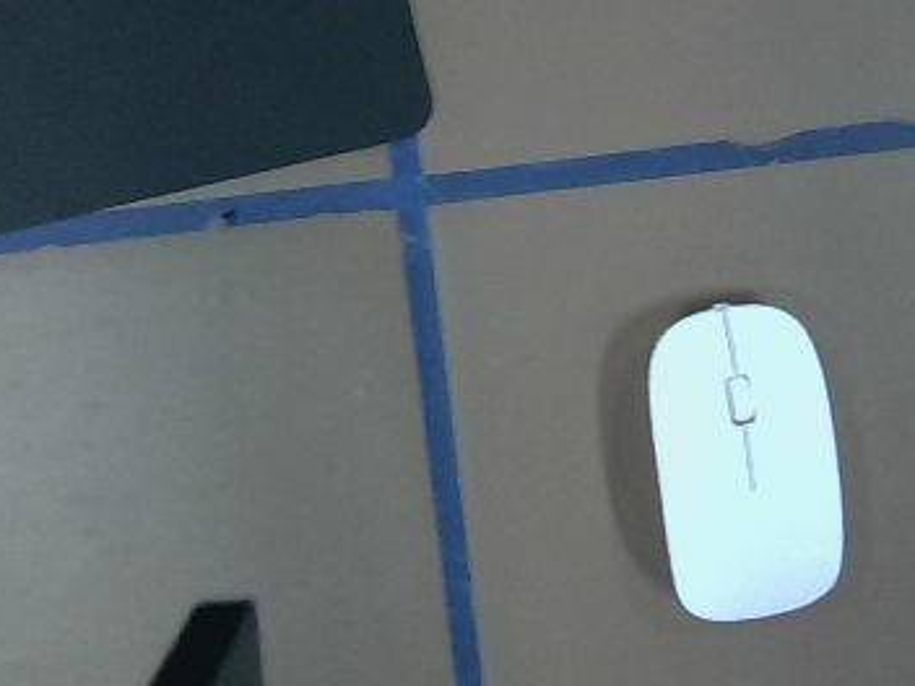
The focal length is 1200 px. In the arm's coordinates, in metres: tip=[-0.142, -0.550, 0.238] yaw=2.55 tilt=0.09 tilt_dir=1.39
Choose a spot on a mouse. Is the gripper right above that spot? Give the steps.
Mouse: pixel (736, 380)
Going straight down, the gripper lands at: (544, 244)
Error right in the image: about 0.060 m
Error up in the image: about -0.043 m
Image right, in the arm's axes = (cos(yaw), sin(yaw)) = (cos(2.55), sin(2.55)) = (-0.830, 0.558)
Image up, in the arm's axes = (-sin(yaw), cos(yaw)) = (-0.558, -0.830)
Move = error right * image right + error up * image up = 0.060 * (-0.830, 0.558) + (-0.043) * (-0.558, -0.830) = (-0.026, 0.069) m
Goal = tip + move = (-0.142, -0.550) + (-0.026, 0.069) = (-0.168, -0.481) m
Length of the move = sqrt((-0.026)^2 + 0.069^2) = 0.074 m
Lined up (within 0.02 m)? 0.074 >= 0.02, so no
